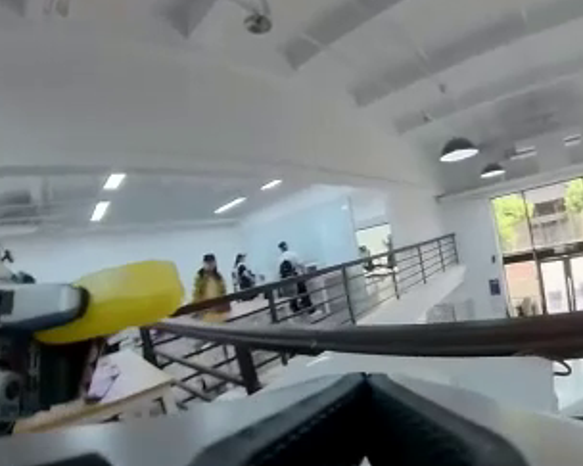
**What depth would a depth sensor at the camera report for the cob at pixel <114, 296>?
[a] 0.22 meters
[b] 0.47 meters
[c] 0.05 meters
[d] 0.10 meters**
[a]

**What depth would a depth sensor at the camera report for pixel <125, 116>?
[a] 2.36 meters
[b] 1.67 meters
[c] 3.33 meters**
[a]

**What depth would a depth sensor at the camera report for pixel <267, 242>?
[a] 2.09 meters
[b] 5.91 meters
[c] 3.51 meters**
[b]

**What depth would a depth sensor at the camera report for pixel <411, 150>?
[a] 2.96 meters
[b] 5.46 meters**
[b]

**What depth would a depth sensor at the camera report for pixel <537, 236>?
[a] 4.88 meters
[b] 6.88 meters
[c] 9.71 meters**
[a]

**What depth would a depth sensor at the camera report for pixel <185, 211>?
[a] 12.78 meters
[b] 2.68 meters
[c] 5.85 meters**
[c]

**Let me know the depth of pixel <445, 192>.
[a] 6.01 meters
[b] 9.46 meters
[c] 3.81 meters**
[a]

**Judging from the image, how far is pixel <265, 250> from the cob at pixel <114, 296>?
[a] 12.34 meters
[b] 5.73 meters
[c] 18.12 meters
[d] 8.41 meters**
[b]

